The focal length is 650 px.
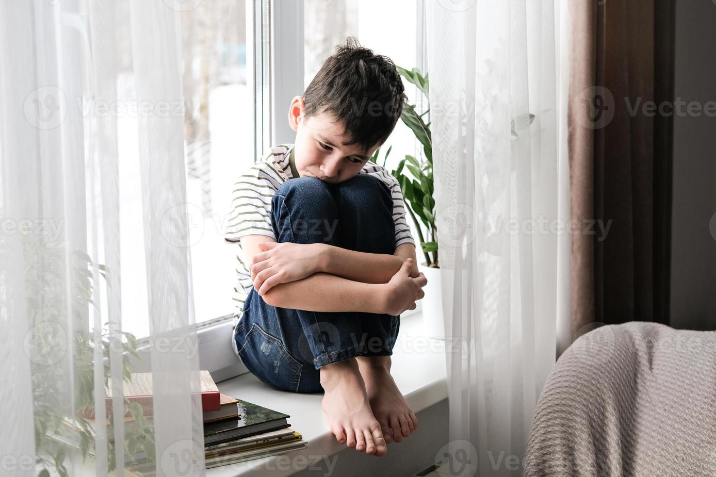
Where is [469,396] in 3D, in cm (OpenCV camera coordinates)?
(22, 31, 129)

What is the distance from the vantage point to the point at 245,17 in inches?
49.9

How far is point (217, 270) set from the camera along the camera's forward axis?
51.0 inches

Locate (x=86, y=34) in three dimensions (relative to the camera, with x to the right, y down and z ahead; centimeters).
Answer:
(-29, -22, 71)

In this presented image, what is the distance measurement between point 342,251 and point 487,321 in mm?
413

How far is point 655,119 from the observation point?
2.01 meters

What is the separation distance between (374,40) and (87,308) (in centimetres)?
119

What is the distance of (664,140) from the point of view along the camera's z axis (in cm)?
202

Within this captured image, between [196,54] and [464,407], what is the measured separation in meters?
0.81

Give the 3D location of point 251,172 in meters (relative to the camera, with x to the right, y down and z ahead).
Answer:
(-0.19, -0.12, 1.17)

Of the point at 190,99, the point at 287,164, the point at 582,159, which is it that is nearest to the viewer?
the point at 190,99

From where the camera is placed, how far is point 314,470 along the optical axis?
115 cm

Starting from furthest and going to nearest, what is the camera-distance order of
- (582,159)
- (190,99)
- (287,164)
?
1. (582,159)
2. (287,164)
3. (190,99)

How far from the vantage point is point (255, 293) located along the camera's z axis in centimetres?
117

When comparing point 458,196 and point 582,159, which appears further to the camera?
point 582,159

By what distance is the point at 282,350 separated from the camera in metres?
1.15

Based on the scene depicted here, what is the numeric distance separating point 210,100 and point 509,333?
0.76 m

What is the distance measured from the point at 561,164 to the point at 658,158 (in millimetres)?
560

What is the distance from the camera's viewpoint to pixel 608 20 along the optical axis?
69.1 inches

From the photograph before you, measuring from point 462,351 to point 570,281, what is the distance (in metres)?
0.55

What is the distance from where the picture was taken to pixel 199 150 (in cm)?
110

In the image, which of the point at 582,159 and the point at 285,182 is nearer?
the point at 285,182

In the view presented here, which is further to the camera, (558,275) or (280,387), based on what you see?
(558,275)
